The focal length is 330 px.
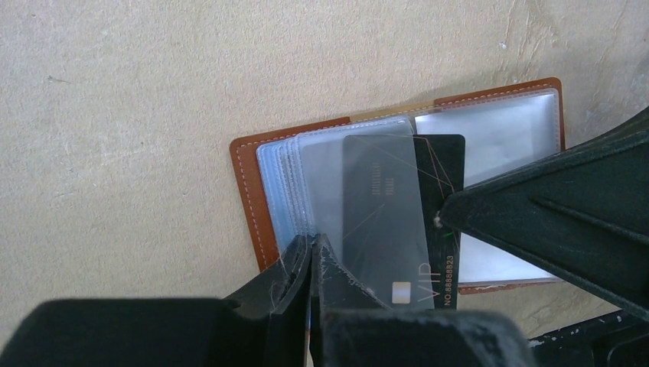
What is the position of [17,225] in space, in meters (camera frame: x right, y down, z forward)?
(-0.131, 0.016, 0.137)

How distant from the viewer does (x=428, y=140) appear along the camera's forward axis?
0.484 feet

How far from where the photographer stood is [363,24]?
0.510 feet

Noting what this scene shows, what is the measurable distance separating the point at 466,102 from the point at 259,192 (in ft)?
0.343

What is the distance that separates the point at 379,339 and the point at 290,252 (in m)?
0.088

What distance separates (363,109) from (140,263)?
127 millimetres

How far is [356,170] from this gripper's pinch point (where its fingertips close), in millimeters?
38

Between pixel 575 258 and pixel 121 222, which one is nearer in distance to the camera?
pixel 575 258

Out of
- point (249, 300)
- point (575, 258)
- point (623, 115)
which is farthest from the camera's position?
point (623, 115)

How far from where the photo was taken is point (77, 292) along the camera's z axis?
14.6 centimetres

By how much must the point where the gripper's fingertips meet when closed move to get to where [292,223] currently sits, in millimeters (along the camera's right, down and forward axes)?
(-9, -8, 4)

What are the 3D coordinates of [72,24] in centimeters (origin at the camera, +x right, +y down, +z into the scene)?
(-10.3, -6.5, 13.1)

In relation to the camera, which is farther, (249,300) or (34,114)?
(34,114)

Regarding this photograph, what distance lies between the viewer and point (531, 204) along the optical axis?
5.12 inches

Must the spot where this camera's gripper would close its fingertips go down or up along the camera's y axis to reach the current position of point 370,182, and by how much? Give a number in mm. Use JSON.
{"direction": "up", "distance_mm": 27}

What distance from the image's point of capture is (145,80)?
0.139 metres

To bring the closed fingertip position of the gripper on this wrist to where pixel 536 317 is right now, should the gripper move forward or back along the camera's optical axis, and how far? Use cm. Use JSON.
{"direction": "forward", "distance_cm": 5.6}

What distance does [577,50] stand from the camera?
183mm

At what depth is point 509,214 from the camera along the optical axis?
5.29 inches

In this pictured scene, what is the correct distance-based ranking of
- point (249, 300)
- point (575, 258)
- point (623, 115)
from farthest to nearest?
point (623, 115)
point (575, 258)
point (249, 300)

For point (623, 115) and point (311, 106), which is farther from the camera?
point (623, 115)

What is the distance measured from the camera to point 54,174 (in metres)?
0.137

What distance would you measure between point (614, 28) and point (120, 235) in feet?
0.925

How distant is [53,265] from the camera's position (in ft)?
0.465

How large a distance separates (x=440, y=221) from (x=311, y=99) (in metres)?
0.083

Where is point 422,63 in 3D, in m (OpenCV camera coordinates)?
(0.047, -0.062, 0.165)

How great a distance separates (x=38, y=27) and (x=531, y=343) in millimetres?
300
